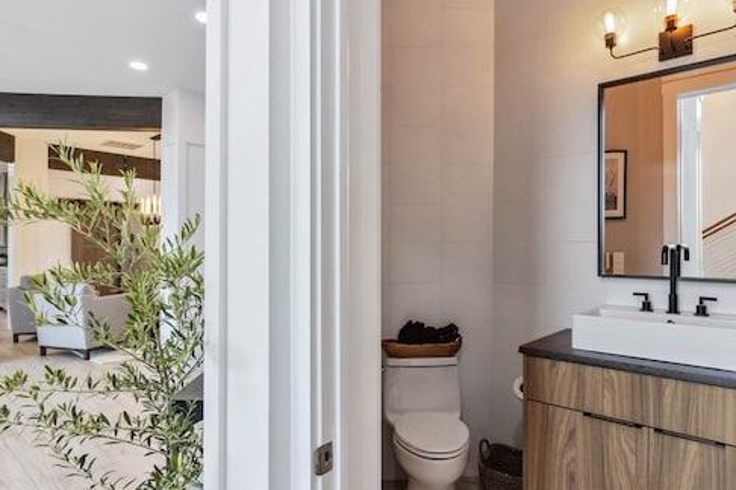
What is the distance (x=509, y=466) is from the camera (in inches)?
93.5

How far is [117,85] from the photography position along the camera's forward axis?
4371 millimetres

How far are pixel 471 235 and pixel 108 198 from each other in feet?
6.36

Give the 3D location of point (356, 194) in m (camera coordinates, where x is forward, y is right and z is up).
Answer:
(0.89, -0.02, 0.10)

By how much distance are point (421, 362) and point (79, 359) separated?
4242mm

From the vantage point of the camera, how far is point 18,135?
6096 millimetres

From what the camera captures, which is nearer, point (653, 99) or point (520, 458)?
point (653, 99)

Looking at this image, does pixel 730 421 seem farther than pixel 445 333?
No

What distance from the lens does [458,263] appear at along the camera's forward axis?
2542 millimetres

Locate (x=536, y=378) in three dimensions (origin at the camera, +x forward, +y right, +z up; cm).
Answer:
(185, 66, -53)

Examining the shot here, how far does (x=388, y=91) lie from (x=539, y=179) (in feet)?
2.98

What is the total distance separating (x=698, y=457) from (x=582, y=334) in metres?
0.51

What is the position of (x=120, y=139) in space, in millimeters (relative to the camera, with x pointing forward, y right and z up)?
(6166, -3211, 1368)

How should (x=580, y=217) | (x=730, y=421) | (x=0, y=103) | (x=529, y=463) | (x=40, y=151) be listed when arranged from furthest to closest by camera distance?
1. (x=40, y=151)
2. (x=0, y=103)
3. (x=580, y=217)
4. (x=529, y=463)
5. (x=730, y=421)

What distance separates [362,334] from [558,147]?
1799 mm

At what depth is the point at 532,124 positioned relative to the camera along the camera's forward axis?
2.39 m

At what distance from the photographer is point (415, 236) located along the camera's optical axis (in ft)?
8.27

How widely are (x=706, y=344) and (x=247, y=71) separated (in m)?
1.65

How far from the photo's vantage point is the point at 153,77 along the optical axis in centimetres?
418

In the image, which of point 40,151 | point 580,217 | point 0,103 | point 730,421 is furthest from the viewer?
point 40,151

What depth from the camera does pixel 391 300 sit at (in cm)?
250

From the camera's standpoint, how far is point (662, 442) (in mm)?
1564

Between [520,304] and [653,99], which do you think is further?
[520,304]
